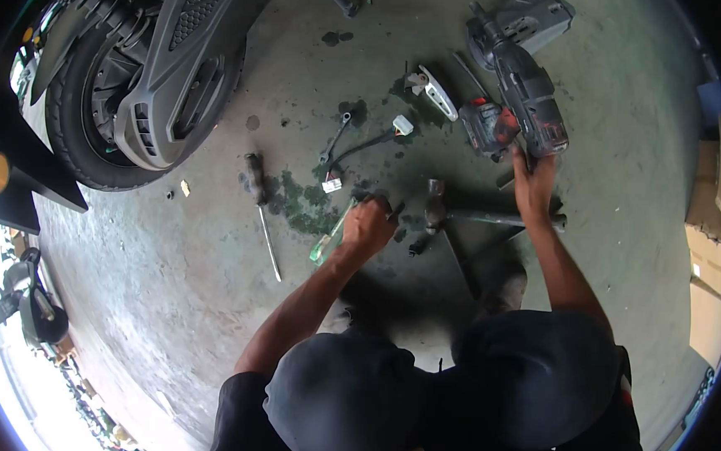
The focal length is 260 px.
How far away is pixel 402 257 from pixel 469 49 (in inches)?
19.86

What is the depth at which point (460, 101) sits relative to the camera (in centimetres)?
46.1

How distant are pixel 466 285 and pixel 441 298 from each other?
67mm

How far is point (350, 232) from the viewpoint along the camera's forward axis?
431mm

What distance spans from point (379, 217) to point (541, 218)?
265 millimetres

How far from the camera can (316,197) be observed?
0.56 meters

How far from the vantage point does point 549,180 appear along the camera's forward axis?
30.8 centimetres

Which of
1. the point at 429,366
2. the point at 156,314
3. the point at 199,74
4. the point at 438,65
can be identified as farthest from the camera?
the point at 156,314

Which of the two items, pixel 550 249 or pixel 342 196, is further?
pixel 342 196

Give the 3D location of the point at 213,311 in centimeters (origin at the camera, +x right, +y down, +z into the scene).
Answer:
(-45.1, 26.4, 66.1)

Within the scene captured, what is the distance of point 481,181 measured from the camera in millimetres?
495

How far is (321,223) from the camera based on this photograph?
0.56 meters

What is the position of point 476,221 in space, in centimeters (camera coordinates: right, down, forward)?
(24.2, -0.9, 50.0)

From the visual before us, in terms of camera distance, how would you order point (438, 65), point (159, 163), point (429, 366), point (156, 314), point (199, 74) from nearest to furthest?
point (199, 74)
point (159, 163)
point (438, 65)
point (429, 366)
point (156, 314)

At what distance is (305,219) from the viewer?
56.6 centimetres

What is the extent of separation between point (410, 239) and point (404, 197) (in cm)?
8.9

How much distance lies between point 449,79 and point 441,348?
63.0 centimetres

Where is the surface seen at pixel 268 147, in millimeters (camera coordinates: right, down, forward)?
(-215, -182, 553)

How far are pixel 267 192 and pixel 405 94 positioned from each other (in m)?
0.38

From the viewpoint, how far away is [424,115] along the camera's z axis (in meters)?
0.49

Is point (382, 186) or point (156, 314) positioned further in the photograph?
point (156, 314)

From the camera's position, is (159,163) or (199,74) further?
(159,163)

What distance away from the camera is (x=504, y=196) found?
0.49 meters
